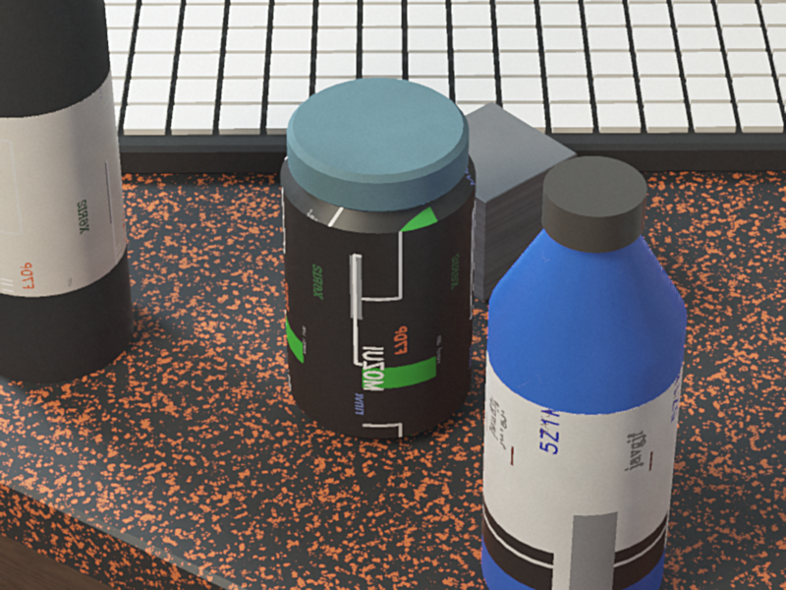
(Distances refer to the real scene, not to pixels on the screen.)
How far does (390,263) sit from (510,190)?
0.107 m

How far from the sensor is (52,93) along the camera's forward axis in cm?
79.9

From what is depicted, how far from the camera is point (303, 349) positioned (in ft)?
2.729

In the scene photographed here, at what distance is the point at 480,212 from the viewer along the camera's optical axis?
884 millimetres

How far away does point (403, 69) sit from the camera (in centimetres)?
100.7

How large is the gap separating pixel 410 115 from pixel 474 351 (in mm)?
118

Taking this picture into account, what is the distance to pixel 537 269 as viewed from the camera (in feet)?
2.343

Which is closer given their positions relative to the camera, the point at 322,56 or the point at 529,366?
the point at 529,366

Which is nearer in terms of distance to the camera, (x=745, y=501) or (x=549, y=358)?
(x=549, y=358)

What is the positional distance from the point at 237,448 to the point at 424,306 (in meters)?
0.089

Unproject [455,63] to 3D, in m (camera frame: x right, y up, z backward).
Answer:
(0.026, 0.096, -1.005)

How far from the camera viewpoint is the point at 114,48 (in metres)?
1.014

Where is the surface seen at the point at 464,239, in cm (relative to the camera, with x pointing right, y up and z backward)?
(2.4, 1.8, -80.7)

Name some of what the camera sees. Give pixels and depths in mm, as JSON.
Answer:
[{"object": "bottle", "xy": [582, 393], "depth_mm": 715}]

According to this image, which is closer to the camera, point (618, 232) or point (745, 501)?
point (618, 232)

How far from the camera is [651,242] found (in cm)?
93.7

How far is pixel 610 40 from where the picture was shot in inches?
40.08

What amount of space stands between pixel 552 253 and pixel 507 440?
0.066 meters
